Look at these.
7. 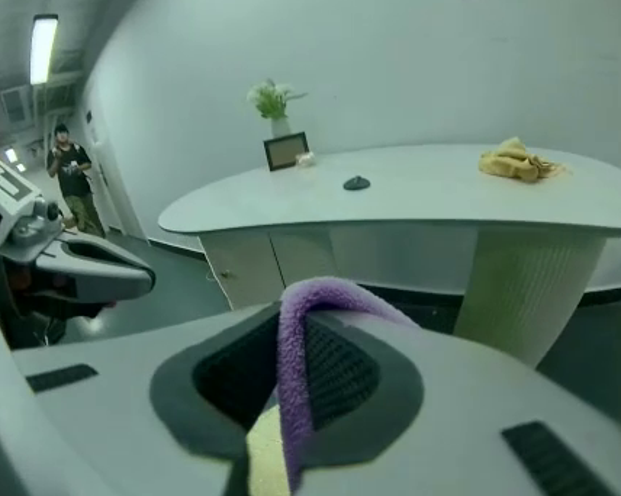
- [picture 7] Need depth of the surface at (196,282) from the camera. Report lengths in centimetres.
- As far as I can tell, the surface at (196,282) is 152.6cm from the camera.
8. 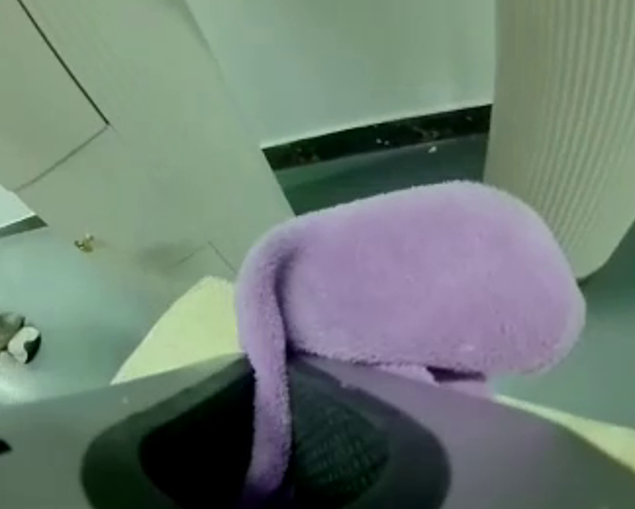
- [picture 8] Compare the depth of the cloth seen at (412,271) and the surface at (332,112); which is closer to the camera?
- Weighing the cloth seen at (412,271) against the surface at (332,112) for camera distance, the nearer is the cloth seen at (412,271).
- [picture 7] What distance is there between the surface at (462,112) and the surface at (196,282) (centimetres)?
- The surface at (196,282) lies at a distance from the surface at (462,112) of about 179.5cm.
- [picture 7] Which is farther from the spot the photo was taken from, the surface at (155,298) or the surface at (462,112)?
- Ranking the surface at (155,298) and the surface at (462,112) by depth, the farther comes out as the surface at (155,298).
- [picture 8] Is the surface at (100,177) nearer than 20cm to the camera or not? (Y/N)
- N.
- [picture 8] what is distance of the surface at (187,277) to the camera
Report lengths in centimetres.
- The distance from the camera to the surface at (187,277) is 44.1cm.
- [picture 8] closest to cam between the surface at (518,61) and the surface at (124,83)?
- Between the surface at (124,83) and the surface at (518,61), the nearer to the camera turns out to be the surface at (124,83).
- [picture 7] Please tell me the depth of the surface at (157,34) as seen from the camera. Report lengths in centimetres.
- The surface at (157,34) has a depth from the camera of 76.2cm.
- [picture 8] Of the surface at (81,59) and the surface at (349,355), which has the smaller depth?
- Of the surface at (81,59) and the surface at (349,355), the shallower in depth is the surface at (349,355).
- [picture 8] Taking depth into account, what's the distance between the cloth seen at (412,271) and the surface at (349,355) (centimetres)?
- Taking depth into account, the cloth seen at (412,271) and the surface at (349,355) are 3.6cm apart.
